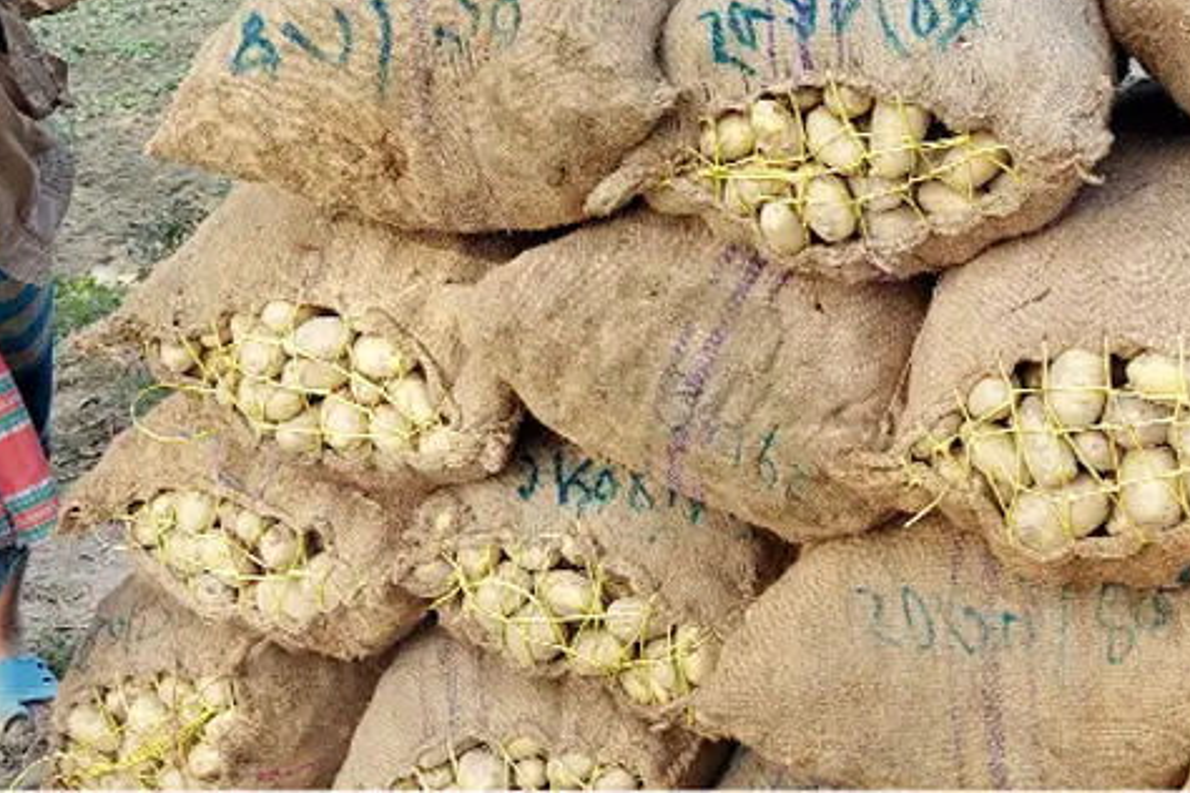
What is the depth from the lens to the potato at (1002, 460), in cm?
226.6
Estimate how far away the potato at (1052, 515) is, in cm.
223.4
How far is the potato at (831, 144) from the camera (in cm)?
238.5
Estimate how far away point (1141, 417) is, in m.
2.209
